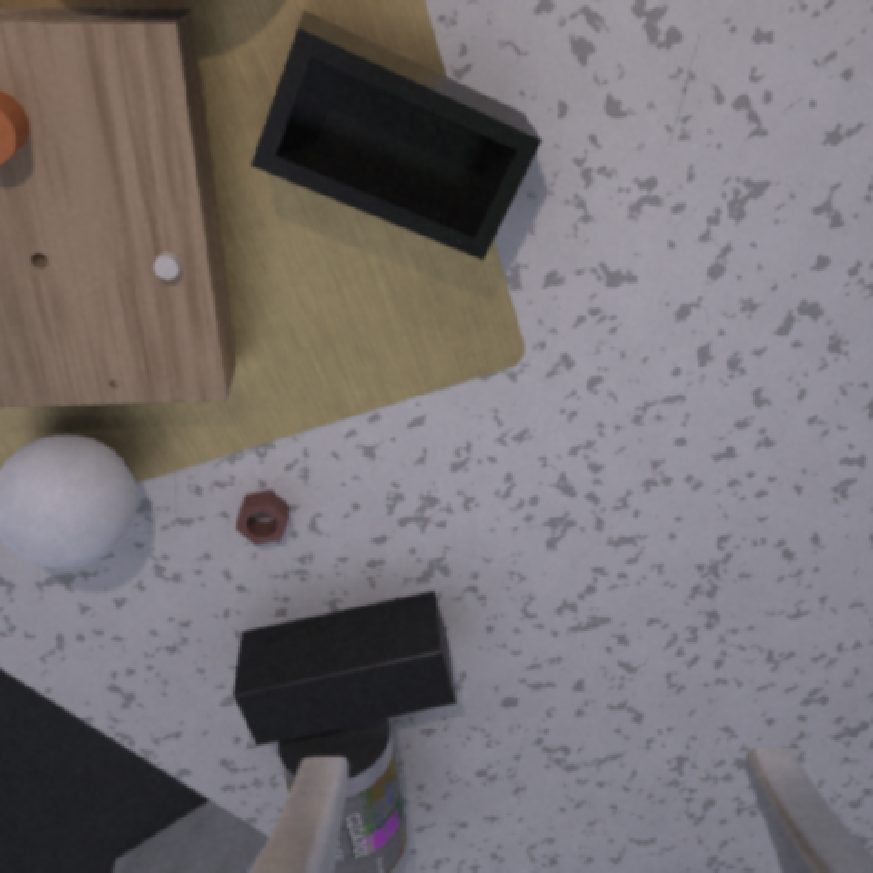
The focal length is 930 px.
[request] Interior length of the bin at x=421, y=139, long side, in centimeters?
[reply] 8.9 cm.
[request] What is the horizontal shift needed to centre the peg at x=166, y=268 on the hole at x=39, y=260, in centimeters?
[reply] 5.3 cm.
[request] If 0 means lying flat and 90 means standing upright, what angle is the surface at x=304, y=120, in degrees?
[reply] 0 deg.
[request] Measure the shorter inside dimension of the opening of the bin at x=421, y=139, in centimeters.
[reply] 4.1 cm.
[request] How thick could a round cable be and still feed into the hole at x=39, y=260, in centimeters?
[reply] 0.7 cm.
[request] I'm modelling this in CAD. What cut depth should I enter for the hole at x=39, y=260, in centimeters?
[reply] 0.6 cm.
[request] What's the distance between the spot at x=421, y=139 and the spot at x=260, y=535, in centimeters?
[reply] 23.3 cm.
